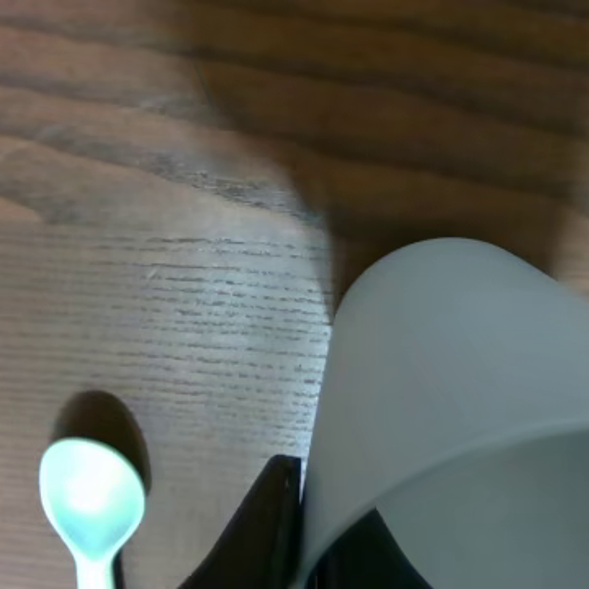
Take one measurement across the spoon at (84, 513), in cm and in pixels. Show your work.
Physical span: about 3.1 cm
Edges: (46, 513), (143, 513)
Span in pixels = 143 - 46 = 97 px
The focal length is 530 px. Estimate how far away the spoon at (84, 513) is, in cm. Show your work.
Depth = focal length * physical span / span in pixels = 530 * 3.1 / 97 = 16.9 cm
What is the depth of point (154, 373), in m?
0.158
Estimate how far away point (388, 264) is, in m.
0.133
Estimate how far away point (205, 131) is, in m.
0.125
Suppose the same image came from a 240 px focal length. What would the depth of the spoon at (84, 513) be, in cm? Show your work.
Depth = focal length * physical span / span in pixels = 240 * 3.1 / 97 = 7.7 cm
